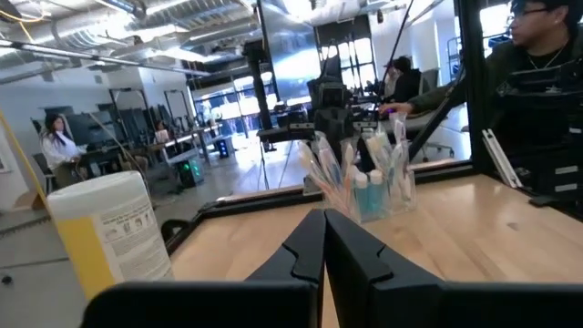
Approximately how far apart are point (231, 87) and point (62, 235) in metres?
5.455

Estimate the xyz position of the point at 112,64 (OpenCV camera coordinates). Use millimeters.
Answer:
(-3214, -1821, 5175)

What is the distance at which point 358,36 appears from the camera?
4.881 metres

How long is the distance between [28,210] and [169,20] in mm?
4081

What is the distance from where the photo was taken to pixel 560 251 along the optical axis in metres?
0.382

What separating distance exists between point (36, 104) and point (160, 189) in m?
2.434

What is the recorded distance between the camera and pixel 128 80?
5428 mm

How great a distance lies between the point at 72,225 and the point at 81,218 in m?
0.014

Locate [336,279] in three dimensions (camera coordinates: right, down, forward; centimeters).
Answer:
(1.2, 3.3, 8.5)

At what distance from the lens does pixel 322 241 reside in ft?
0.257

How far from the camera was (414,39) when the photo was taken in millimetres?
4784

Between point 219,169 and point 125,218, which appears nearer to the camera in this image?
point 125,218

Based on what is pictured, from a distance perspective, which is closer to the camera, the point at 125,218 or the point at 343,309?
the point at 343,309

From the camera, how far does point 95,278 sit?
351 millimetres

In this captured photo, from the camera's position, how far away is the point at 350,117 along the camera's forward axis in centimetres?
56.9

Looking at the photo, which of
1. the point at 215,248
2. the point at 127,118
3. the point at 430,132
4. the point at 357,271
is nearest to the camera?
the point at 357,271

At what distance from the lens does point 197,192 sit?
14.521 ft

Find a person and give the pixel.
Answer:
[525, 60]
